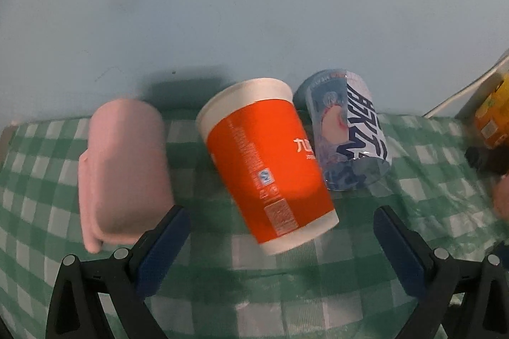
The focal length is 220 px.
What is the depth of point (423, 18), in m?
0.170
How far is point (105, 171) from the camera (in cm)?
10.9
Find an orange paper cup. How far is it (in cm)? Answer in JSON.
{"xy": [271, 162], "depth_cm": 13.4}
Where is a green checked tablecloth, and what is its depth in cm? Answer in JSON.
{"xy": [281, 305], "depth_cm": 13.9}
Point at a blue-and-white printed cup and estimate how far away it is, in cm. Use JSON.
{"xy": [348, 137], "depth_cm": 16.6}
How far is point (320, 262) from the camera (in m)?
0.166
